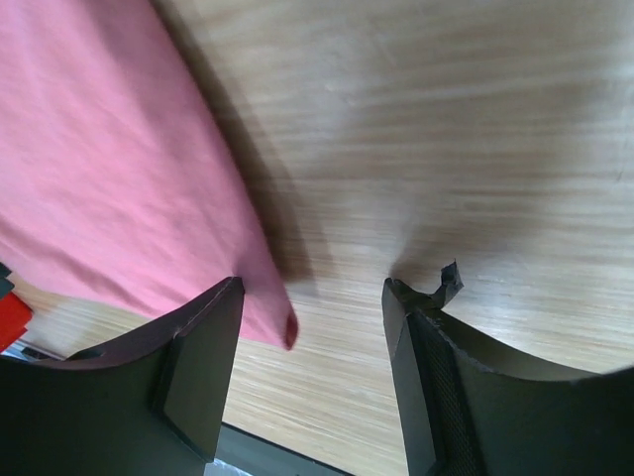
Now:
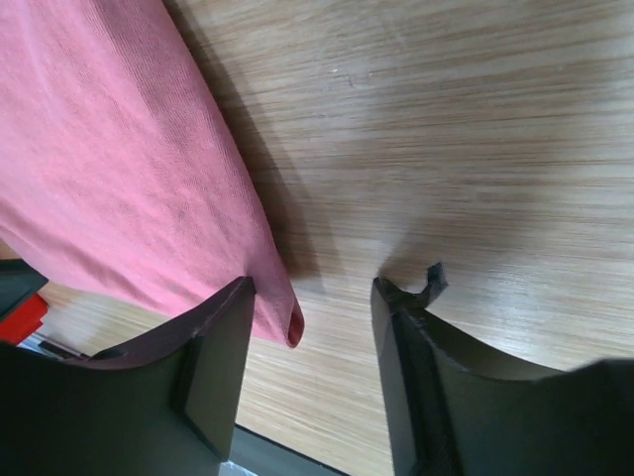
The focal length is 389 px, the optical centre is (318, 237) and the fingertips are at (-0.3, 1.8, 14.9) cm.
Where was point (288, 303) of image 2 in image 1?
[281, 306]
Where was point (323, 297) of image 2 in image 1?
[316, 299]
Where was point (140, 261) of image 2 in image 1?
[135, 268]
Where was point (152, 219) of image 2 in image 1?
[148, 228]
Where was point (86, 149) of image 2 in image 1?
[82, 160]
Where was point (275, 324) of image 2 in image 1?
[268, 326]
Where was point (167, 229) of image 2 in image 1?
[164, 238]
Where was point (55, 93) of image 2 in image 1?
[51, 107]
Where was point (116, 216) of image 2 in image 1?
[111, 225]
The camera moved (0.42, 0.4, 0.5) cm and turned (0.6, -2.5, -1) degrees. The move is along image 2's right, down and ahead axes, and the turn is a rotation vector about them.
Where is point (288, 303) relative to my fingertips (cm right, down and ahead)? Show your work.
Same point in image 1: (281, 306)
Lens distortion: small
Without the rotation = (281, 306) rotated by (-0.6, 2.5, 1) degrees = (297, 309)
Shift in x = 297 - 288 = 9 px, too small to triangulate
Depth ~ 15.4 cm
Right of the camera = (x - centre x) * depth / focal length = (288 - 318) * 15.4 / 389 = -1.2 cm
Down from the camera = (y - centre y) * depth / focal length = (303 - 237) * 15.4 / 389 = 2.6 cm
From the fingertips = (right, down, depth) - fingertips = (-1.2, 2.6, 15.4) - (-0.3, 1.8, 14.9) = (-0.9, 0.8, 0.5) cm
Between the fingers? yes
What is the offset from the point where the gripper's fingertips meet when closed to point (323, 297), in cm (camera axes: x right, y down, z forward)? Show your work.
Same point in image 1: (316, 299)
Lens distortion: small
Without the rotation = (316, 299) rotated by (-0.6, 2.5, 1) degrees = (332, 303)
Shift in x = 332 - 323 = 9 px, too small to triangulate
Depth ~ 17.2 cm
Right of the camera = (x - centre x) * depth / focal length = (323 - 318) * 17.2 / 389 = 0.2 cm
Down from the camera = (y - centre y) * depth / focal length = (297 - 237) * 17.2 / 389 = 2.7 cm
From the fingertips = (right, down, depth) - fingertips = (0.2, 2.7, 17.2) - (-0.3, 1.8, 14.9) = (0.5, 0.9, 2.3) cm
Between the fingers? no
